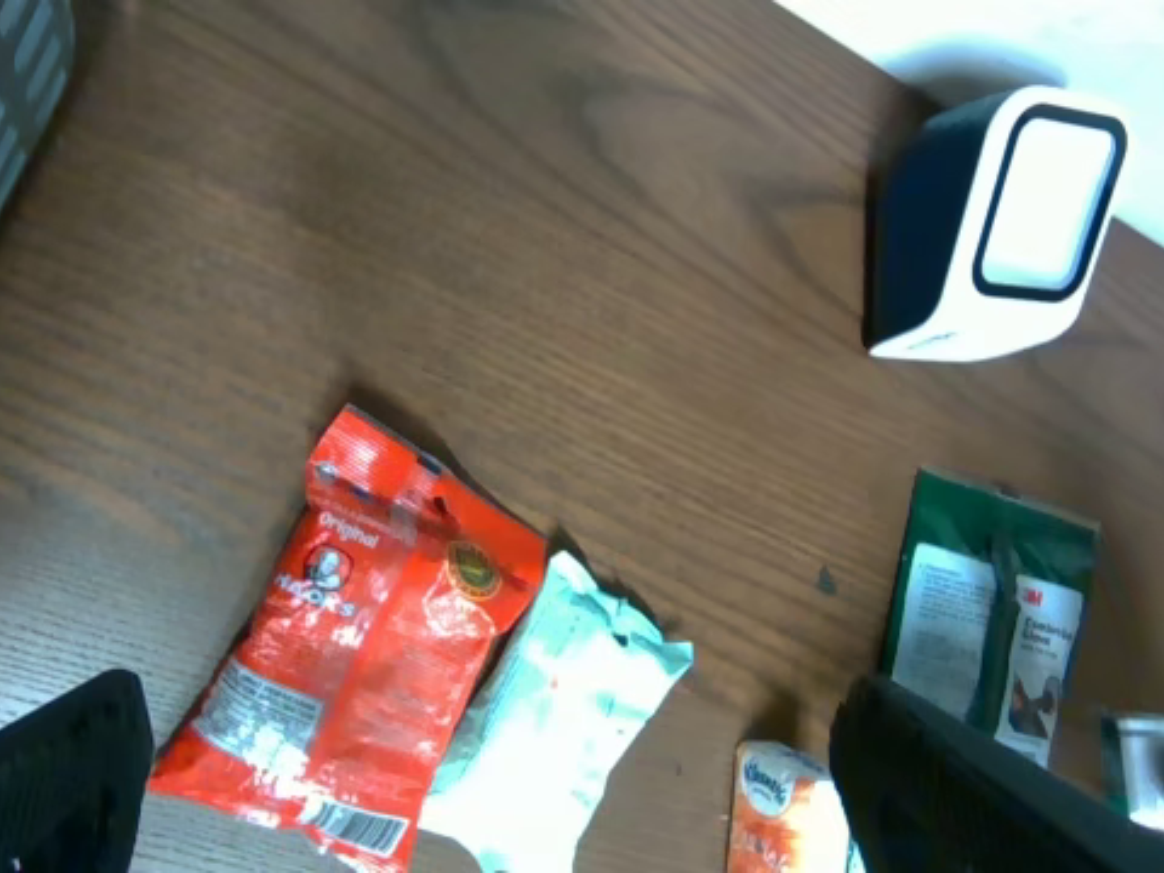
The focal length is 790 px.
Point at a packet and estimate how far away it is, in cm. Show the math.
Position in the image: (311, 748)
Edges: (263, 604), (465, 705)
Size in the image = √((465 - 263)² + (705 - 604)²) = 226 px
Actual size ≈ 9.0 cm
Distance from the camera = focal length · actual size / size in the image = 790 · 9.0 / 226 = 31.5 cm
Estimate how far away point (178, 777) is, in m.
0.29
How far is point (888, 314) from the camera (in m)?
0.40
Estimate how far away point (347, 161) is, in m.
0.34
